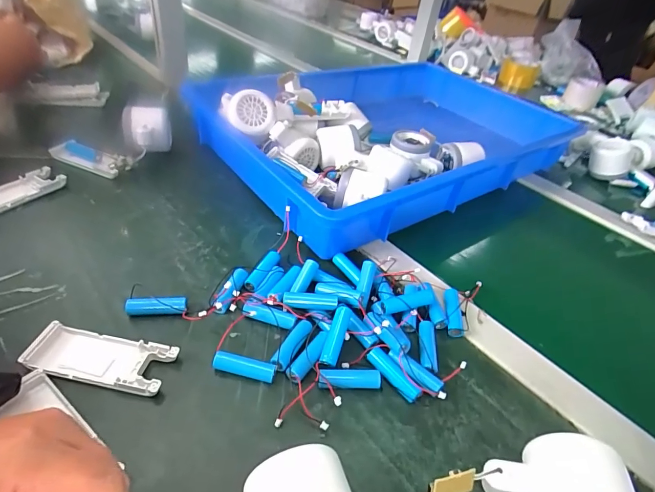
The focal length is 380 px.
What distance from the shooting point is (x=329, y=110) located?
550 mm

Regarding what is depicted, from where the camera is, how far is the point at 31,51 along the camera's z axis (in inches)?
20.82

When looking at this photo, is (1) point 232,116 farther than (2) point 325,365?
Yes

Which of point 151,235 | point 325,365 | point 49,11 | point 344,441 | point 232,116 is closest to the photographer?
point 344,441

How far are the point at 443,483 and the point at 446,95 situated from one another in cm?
75.0

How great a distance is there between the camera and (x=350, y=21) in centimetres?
147.6

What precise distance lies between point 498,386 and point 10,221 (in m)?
0.517

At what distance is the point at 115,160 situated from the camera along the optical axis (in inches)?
19.38

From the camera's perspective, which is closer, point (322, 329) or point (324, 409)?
point (324, 409)

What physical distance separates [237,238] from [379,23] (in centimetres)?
108.1

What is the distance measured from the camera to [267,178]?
0.421 metres

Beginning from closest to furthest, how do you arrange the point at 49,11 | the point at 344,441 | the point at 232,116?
the point at 344,441, the point at 232,116, the point at 49,11

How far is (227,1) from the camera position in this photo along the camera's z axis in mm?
1881

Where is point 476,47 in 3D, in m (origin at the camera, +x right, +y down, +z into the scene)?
(0.423, -0.563, 1.089)

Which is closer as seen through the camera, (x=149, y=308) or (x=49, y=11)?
(x=149, y=308)

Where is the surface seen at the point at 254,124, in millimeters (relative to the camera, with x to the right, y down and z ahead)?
(-90, -149, 472)

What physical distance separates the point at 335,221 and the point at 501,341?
19.2cm

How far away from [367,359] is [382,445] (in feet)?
0.229

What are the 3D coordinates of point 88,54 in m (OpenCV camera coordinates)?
(-0.468, -0.375, 0.752)

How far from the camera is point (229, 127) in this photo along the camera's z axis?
0.476m

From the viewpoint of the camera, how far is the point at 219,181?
51.2 cm

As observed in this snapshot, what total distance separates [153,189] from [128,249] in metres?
0.114

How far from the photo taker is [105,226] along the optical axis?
16.49 inches
